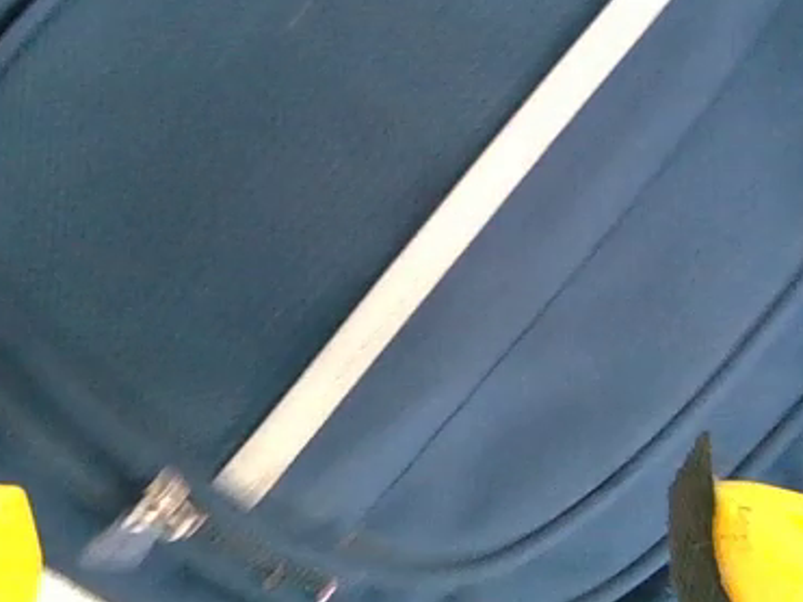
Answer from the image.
Q: What's the fingertip-to-target distance if the target is the backpack near (x=312, y=169) in centimetres?
A: 10.2 cm
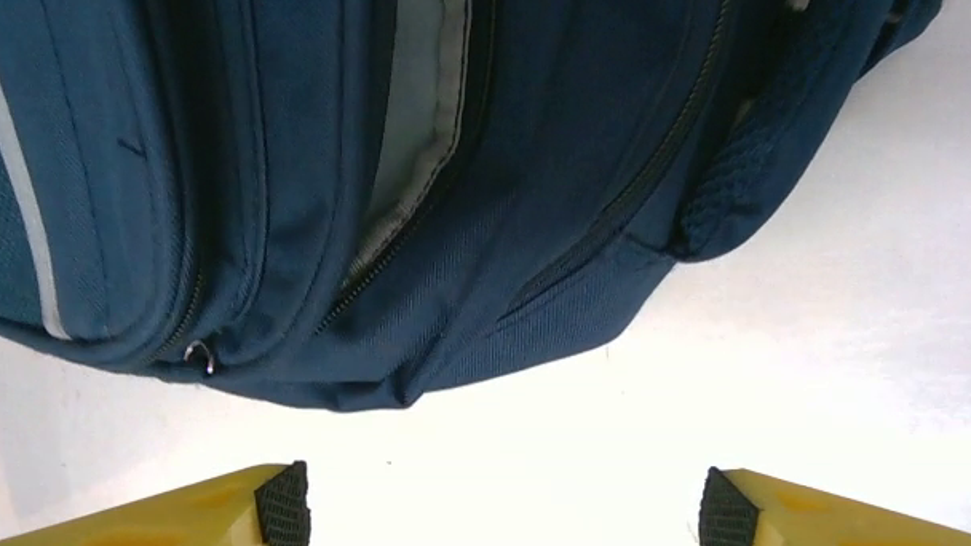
Q: What's the fingertip-to-target distance if the target is the zipper track near (x=639, y=187) in centimetres?
A: 7.8 cm
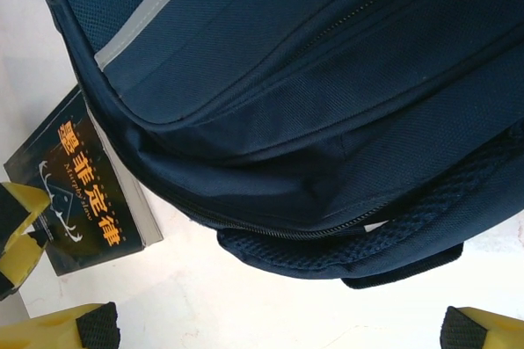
Q: What's the fingertip-to-target distance if the target is the bag near (x=350, y=132) in centimetres?
A: 7.9 cm
